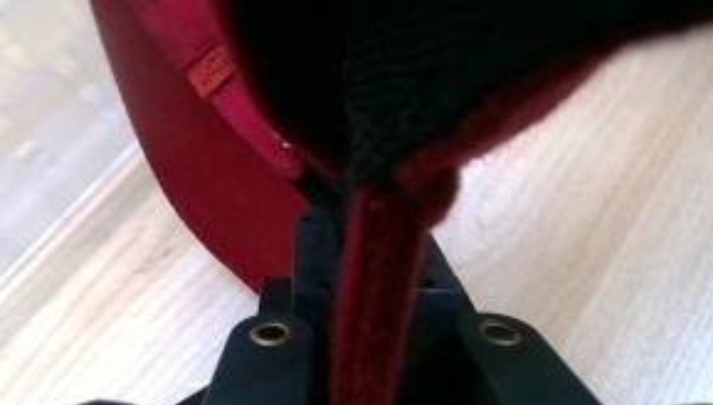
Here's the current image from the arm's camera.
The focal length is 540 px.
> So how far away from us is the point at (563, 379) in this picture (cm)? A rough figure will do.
Approximately 7 cm.
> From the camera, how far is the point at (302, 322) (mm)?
Approximately 76 mm.
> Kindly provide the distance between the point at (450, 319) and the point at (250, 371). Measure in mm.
Approximately 31 mm.
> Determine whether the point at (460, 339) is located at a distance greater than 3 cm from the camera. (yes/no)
Yes.
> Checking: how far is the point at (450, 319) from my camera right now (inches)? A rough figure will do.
Approximately 3 in.
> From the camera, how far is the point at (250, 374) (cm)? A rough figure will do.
Approximately 6 cm.
